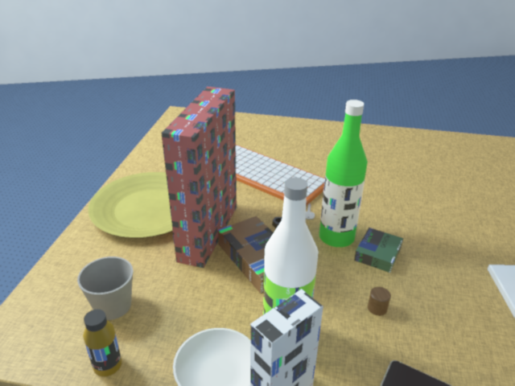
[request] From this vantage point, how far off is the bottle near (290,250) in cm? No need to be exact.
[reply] 63
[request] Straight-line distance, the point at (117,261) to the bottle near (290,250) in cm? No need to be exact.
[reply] 34
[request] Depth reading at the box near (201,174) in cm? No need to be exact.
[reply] 80
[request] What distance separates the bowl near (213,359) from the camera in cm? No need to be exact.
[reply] 73
